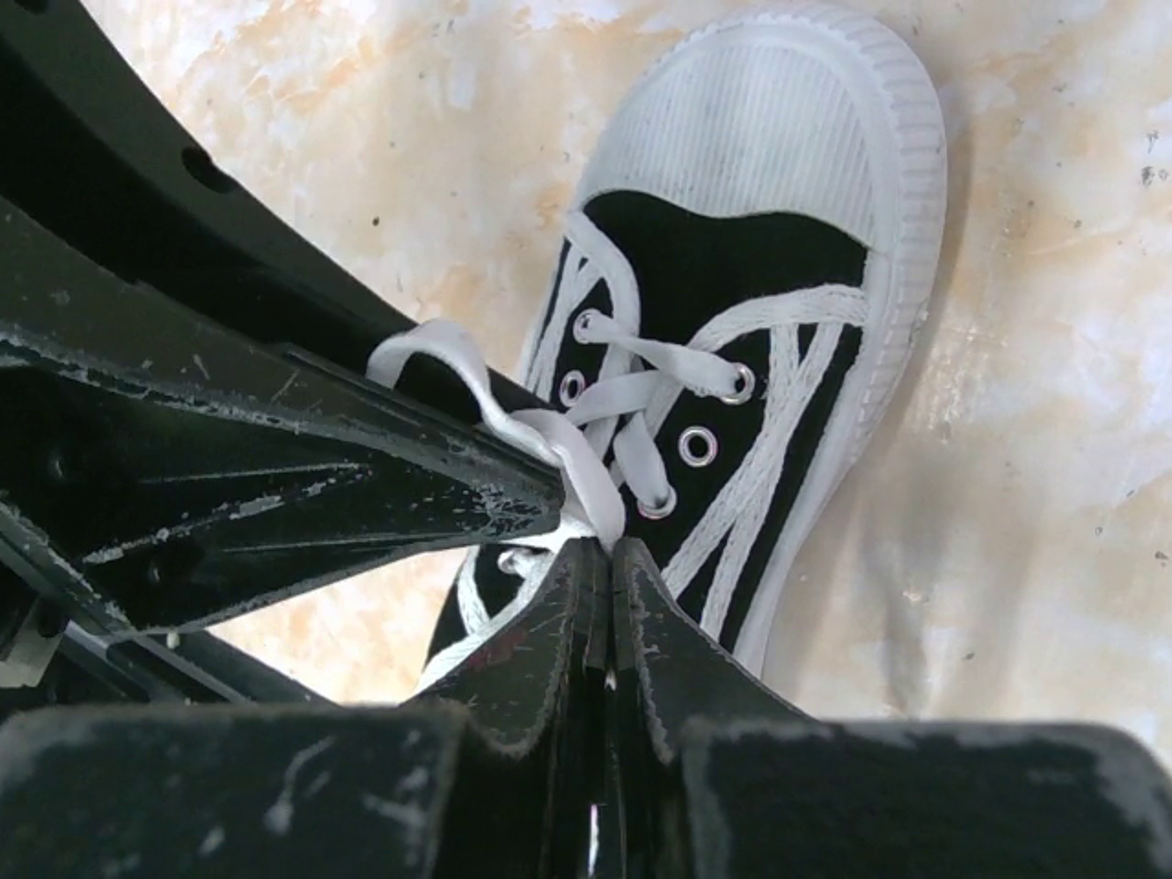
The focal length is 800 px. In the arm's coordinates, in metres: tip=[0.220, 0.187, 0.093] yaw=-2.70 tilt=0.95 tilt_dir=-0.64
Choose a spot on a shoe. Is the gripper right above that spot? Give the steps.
Shoe: at (718, 356)
Going straight down, the gripper lands at: (673, 535)
Error right in the image ≈ 0.008 m
Error up in the image ≈ 0.038 m
Image right, in the arm's axes = (cos(yaw), sin(yaw)) = (cos(-2.70), sin(-2.70)) = (-0.904, -0.427)
Image up, in the arm's axes = (-sin(yaw), cos(yaw)) = (0.427, -0.904)
Move = error right × image right + error up × image up = 0.008 × (-0.904, -0.427) + 0.038 × (0.427, -0.904) = (0.009, -0.038) m
New position = tip + move = (0.220, 0.187) + (0.009, -0.038) = (0.229, 0.149) m
Distance to move = √(0.009² + (-0.038)²) = 0.039 m
Lined up (within 0.02 m)? 0.039 ≥ 0.02, so no
